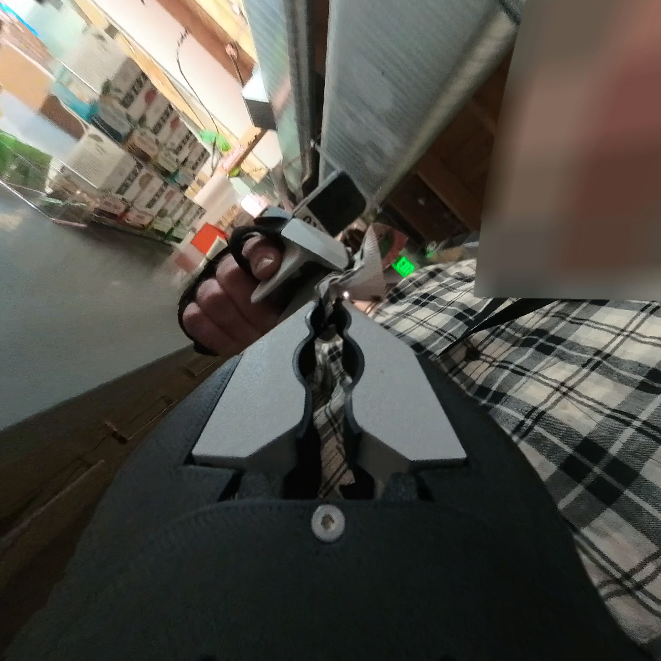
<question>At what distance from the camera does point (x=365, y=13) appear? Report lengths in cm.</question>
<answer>I'd estimate 148 cm.</answer>
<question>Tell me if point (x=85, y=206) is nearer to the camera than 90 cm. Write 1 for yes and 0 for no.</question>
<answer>1</answer>
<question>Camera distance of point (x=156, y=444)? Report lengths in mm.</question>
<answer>Close to 67 mm.</answer>
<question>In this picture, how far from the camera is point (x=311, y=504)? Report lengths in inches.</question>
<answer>2 in from the camera.</answer>
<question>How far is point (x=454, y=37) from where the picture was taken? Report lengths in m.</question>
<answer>Approximately 1.28 m.</answer>
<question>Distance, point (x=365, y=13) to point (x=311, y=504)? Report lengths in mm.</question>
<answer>About 2251 mm apart.</answer>
